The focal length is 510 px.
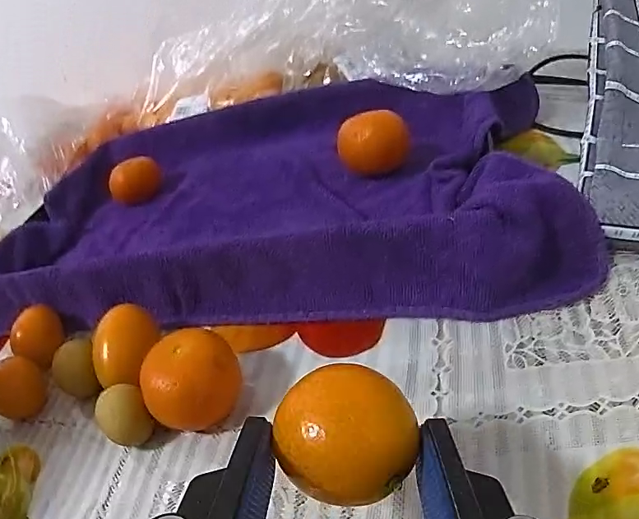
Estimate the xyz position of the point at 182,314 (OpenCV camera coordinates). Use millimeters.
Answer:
(-66, 26, 236)

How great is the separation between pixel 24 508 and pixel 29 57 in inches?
25.52

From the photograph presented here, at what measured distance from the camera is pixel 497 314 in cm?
18.7

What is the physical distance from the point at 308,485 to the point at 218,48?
481mm

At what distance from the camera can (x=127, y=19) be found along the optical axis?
0.546m

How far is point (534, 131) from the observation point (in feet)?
1.024

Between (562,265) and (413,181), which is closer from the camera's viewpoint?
(562,265)

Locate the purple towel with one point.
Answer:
[287,229]

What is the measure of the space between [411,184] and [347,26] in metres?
0.194

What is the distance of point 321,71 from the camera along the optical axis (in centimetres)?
41.2

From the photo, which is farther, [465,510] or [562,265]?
[562,265]

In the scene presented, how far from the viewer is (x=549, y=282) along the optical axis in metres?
0.184

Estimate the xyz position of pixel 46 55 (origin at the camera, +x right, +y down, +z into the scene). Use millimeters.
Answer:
(-379, -289, 590)

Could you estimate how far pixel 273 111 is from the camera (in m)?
0.388

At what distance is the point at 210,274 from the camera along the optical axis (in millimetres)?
223

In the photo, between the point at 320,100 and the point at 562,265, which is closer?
the point at 562,265

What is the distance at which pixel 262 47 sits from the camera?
0.471m

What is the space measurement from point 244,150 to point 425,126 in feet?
0.484
